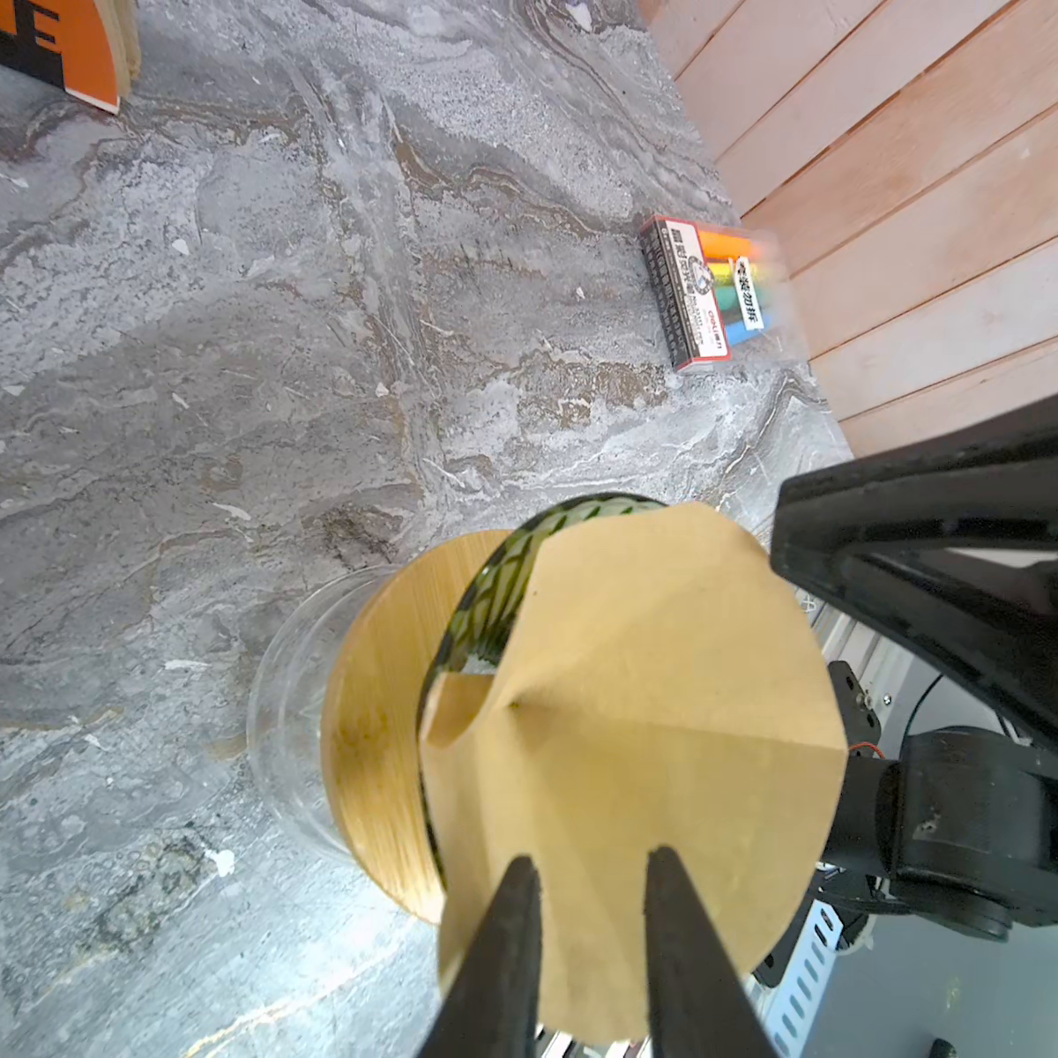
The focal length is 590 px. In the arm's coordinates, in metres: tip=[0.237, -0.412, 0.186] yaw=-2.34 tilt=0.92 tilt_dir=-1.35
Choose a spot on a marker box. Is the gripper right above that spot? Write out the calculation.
Marker box: at (707, 293)
Where the gripper would land: (428, 828)
Offset right in the picture ≈ 0.207 m
Offset up in the picture ≈ 0.281 m
Picture right, in the arm's axes = (cos(yaw), sin(yaw)) = (cos(-2.34), sin(-2.34)) = (-0.696, -0.718)
Picture up, in the arm's axes = (-sin(yaw), cos(yaw)) = (0.718, -0.696)
Move = offset right × picture right + offset up × picture up = 0.207 × (-0.696, -0.718) + 0.281 × (0.718, -0.696) = (0.058, -0.344) m
Goal = tip + move = (0.237, -0.412) + (0.058, -0.344) = (0.295, -0.756) m
Length of the move = √(0.058² + (-0.344)²) = 0.349 m
Lined up (within 0.02 m)? 0.349 ≥ 0.02, so no
